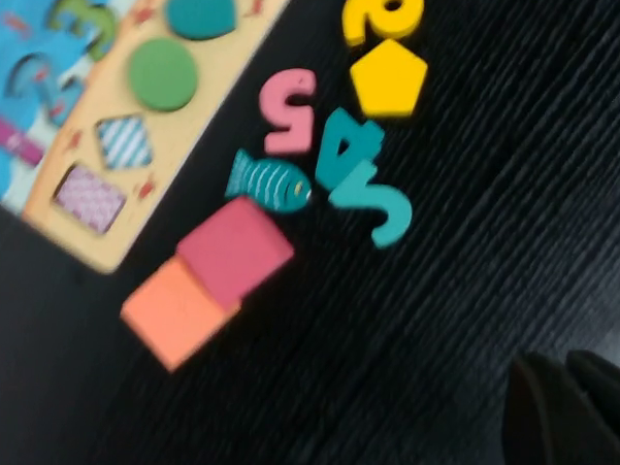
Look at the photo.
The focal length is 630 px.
Has the pink cube @ <234, 251> got more than 16 centimetres of space between it and the camera? -> yes
What's the range from the camera to pixel <608, 342>? Round it. Answer in a sentence. -> I'd say 28 centimetres.
distance camera the teal number @ <360, 177>
Round it. Tell me briefly. -> 30 centimetres or so.
What is the depth value of the orange cube @ <175, 311>? Round it. Tell me briefly. -> Estimated at 30 centimetres.
What's the z-distance of pixel <268, 178> from the camera? Round it. Tell me briefly. -> Roughly 32 centimetres from the viewpoint.
depth from camera for pixel <290, 84>
Round it. Tell me briefly. -> 31 centimetres or so.
